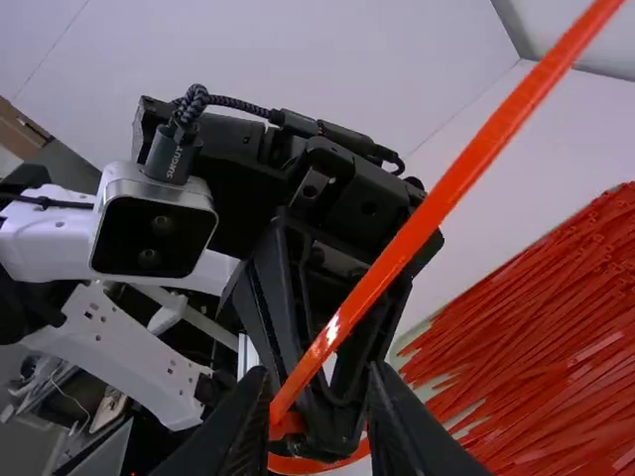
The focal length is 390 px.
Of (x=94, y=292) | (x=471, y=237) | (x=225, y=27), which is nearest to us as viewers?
(x=94, y=292)

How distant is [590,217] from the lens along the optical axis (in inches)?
17.90

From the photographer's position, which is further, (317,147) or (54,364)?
(54,364)

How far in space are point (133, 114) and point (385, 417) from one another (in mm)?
800

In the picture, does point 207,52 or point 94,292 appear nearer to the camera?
point 94,292

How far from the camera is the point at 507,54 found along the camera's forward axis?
30.34 inches

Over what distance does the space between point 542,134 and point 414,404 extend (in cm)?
66.7

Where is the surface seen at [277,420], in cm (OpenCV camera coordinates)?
(-1.2, 5.1, 11.0)

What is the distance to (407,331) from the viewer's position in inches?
21.49

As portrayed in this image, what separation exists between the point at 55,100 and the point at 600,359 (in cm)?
89.8

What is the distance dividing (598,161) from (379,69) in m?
0.417

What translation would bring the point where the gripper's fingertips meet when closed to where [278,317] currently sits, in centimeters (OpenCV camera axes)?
(-1.5, -0.8, 4.3)

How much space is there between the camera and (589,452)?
1.076 ft

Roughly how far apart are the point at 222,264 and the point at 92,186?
1.628 metres

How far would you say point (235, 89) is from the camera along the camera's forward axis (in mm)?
733

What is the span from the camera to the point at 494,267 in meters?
0.517

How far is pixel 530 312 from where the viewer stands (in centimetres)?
43.8

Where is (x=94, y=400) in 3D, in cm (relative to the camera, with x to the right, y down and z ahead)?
(-97.4, 68.6, 167.5)

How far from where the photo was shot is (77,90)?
69.7 centimetres

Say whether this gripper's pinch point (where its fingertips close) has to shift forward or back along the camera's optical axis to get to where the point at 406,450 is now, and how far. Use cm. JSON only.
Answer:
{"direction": "back", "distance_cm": 3.6}

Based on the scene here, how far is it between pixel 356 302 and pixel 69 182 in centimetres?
178.6

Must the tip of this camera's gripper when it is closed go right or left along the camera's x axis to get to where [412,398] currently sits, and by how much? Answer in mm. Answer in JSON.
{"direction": "right", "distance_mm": 17}

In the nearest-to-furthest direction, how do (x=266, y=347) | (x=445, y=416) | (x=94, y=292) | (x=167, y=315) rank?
1. (x=266, y=347)
2. (x=94, y=292)
3. (x=445, y=416)
4. (x=167, y=315)

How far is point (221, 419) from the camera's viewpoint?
0.218ft

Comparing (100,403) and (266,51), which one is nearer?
(266,51)

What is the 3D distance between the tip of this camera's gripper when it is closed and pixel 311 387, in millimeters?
27

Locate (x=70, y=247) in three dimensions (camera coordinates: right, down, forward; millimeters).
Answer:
(-176, 3, 274)
